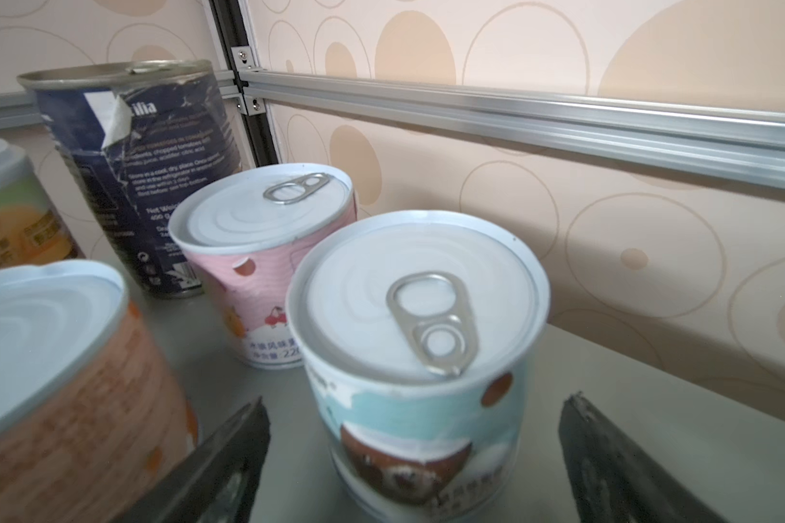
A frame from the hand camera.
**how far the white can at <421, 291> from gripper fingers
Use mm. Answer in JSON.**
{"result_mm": 34}

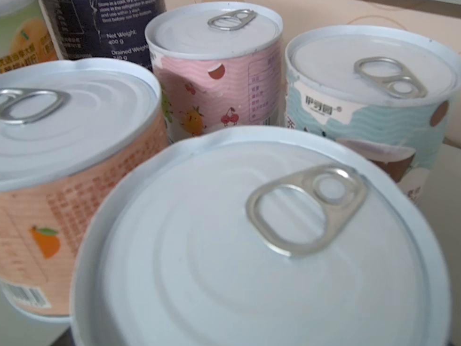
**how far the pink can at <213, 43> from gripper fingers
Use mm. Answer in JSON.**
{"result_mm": 115}

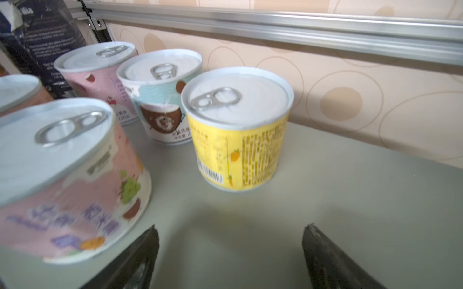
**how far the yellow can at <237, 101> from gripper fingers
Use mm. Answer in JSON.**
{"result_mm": 76}

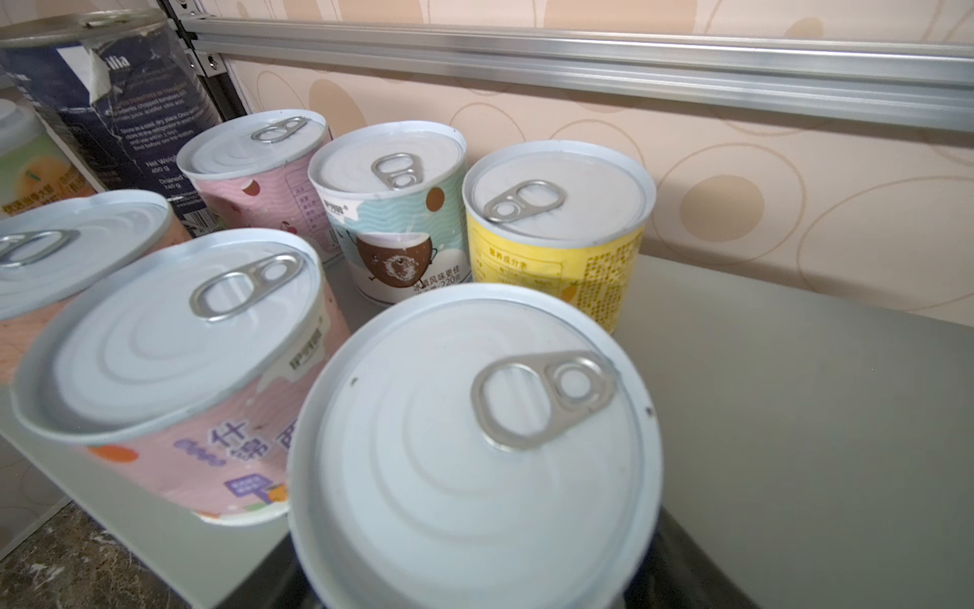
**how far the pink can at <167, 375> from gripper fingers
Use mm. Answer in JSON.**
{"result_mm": 85}

